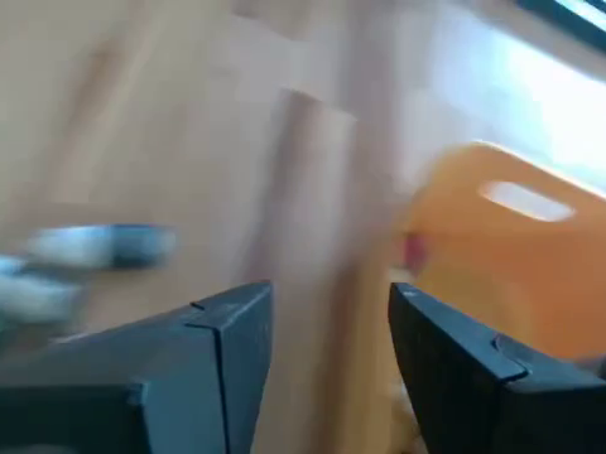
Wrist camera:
Question: Is the spot at pixel column 583, row 367 more distant from the camera than 39 cm? (yes/no)
Answer: no

Question: Let me check the distance from the spot at pixel column 448, row 401 to the spot at pixel column 18, row 226. [cm] Roughly is fine.
Answer: 17 cm

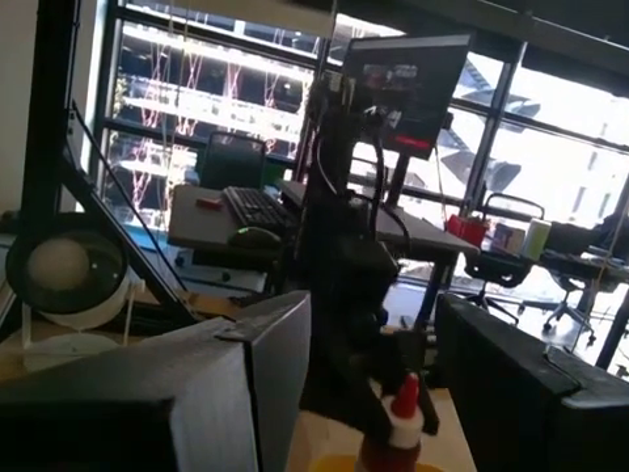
Question: Is the spot at pixel column 501, row 273 more distant from the camera than 700 cm? (yes/no)
Answer: no

Question: Let me check the distance from the spot at pixel column 579, row 282 to the spot at pixel column 590, row 19. [cm] Roughly is fine.
Answer: 209 cm

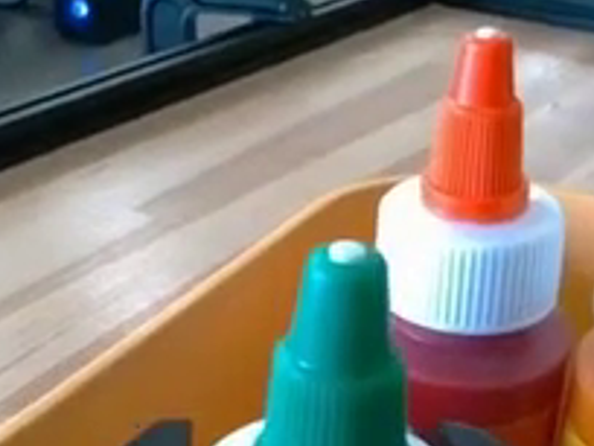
Question: Is the spot at pixel column 563, row 173 more distant from the camera than 20 cm? (yes/no)
Answer: yes

Question: Let me check the distance from the spot at pixel column 563, row 173 to the spot at pixel column 330, row 380. [cm] Roughly is fine.
Answer: 34 cm

